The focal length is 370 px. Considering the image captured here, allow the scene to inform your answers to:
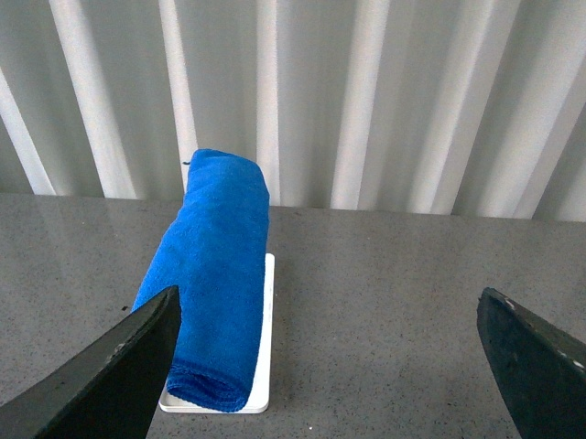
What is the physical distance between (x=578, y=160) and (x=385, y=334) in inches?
21.39

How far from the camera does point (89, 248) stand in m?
0.57

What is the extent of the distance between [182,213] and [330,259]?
267mm

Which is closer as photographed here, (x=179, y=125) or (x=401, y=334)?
(x=401, y=334)

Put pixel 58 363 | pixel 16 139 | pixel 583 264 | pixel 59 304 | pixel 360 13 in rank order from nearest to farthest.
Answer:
1. pixel 58 363
2. pixel 59 304
3. pixel 360 13
4. pixel 583 264
5. pixel 16 139

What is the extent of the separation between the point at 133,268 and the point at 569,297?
633mm

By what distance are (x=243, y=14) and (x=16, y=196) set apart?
1.794 ft

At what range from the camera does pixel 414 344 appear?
433 millimetres

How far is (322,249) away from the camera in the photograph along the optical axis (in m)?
0.59

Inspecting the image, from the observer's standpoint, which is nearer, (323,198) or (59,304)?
(59,304)

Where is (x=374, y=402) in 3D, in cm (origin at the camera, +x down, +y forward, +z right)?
(18.0, 36.7, 8.3)

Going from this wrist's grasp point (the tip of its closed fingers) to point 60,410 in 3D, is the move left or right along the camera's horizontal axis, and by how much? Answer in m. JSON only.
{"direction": "left", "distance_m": 0.046}

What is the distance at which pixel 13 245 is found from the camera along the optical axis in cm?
56.5

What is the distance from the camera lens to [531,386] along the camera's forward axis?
8.0cm

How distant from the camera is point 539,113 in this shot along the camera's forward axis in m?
0.59

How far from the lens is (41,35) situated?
0.58m

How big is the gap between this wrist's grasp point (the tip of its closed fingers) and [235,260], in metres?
0.24

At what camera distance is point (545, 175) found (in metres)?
0.67

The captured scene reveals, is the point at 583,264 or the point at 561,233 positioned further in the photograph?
the point at 561,233

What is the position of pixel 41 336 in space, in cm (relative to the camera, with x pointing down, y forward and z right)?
(12.9, 42.0, -29.1)

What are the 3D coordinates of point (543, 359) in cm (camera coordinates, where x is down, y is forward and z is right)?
(2.9, 7.7, 5.3)

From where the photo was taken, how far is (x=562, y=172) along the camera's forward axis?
694mm

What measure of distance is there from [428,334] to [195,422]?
0.28 m

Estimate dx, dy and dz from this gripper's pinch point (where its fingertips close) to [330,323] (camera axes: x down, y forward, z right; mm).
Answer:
(101, 353, 37)

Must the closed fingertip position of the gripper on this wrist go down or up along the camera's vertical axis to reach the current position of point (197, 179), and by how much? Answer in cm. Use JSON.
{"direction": "up", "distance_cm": 7.6}

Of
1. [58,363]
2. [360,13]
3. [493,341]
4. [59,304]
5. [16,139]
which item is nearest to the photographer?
[493,341]

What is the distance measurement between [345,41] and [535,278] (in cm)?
46.7
